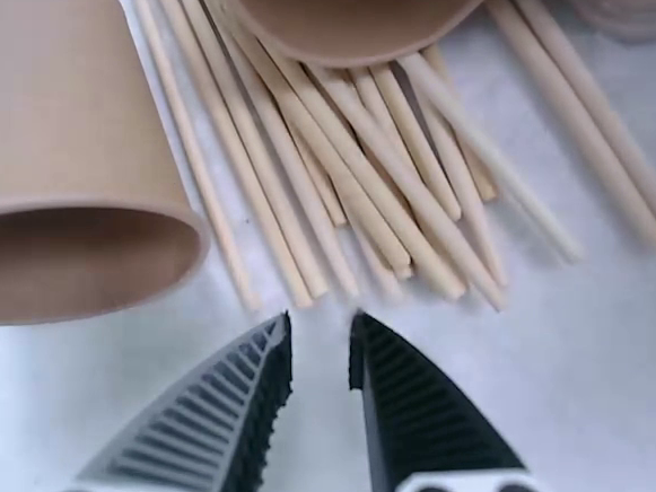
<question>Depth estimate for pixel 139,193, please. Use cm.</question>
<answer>Approx. 10.3 centimeters</answer>
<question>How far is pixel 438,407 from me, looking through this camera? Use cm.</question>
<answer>Approx. 9.5 centimeters</answer>
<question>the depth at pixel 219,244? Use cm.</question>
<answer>Approx. 16.0 centimeters</answer>
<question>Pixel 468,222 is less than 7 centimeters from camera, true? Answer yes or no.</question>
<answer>No</answer>
